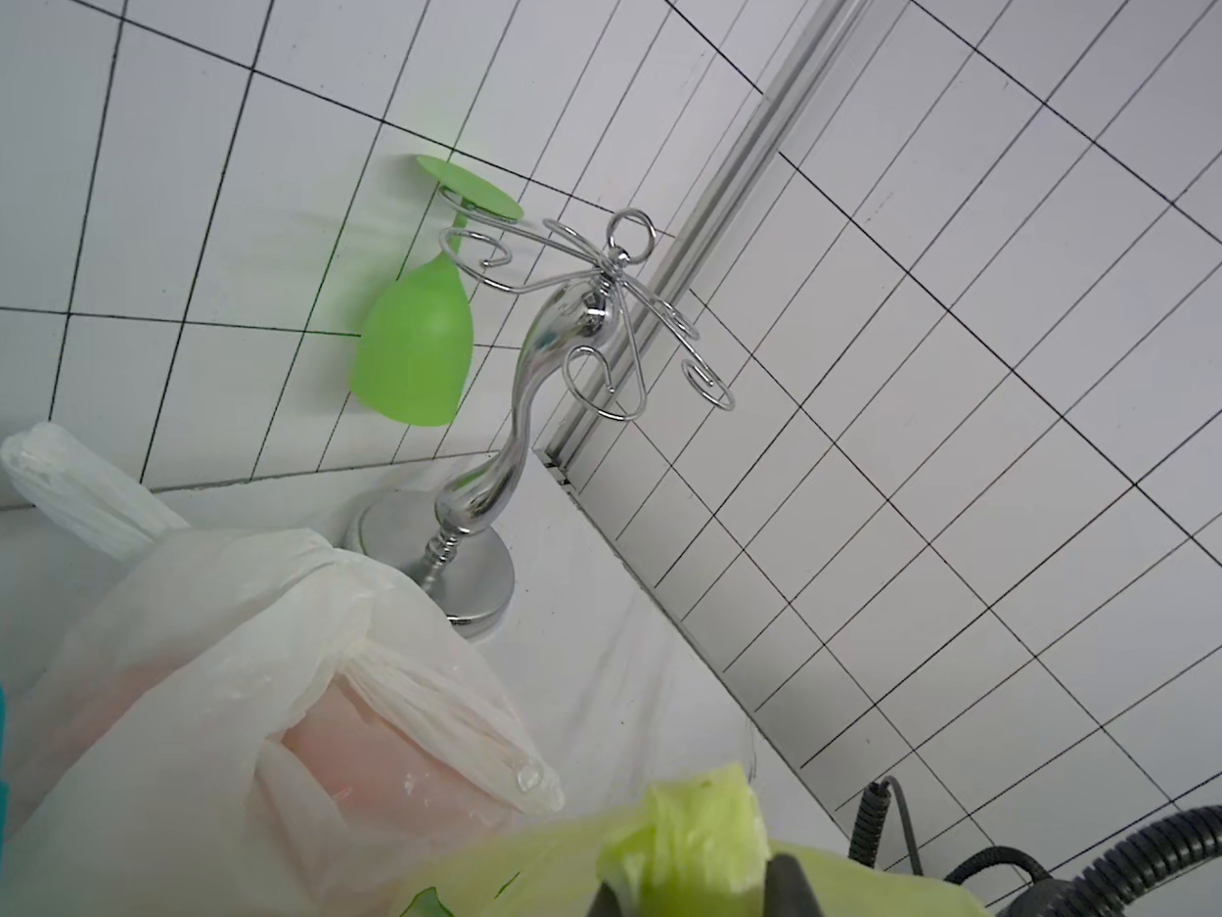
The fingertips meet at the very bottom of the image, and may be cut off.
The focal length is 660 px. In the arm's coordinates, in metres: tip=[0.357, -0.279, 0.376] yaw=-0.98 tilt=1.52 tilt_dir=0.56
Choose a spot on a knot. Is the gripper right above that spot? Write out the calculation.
Knot: at (704, 858)
Going straight down, the gripper lands at: (692, 883)
Gap right in the image ≈ -0.007 m
Gap up in the image ≈ -0.006 m (as if seen from straight overhead; perspective puts the point's pixel above the landing spot)
Image right, in the arm's axes = (cos(yaw), sin(yaw)) = (cos(-0.98), sin(-0.98)) = (0.557, -0.830)
Image up, in the arm's axes = (-sin(yaw), cos(yaw)) = (0.830, 0.557)
Move = gap right · image right + gap up · image up = -0.007 · (0.557, -0.830) + (-0.006) · (0.830, 0.557) = (-0.009, 0.002) m
Target = tip + move = (0.357, -0.279) + (-0.009, 0.002) = (0.348, -0.277) m
Length of the move = √((-0.009)² + 0.002²) = 0.009 m
Lined up (within 0.02 m)? 0.009 < 0.02, so yes
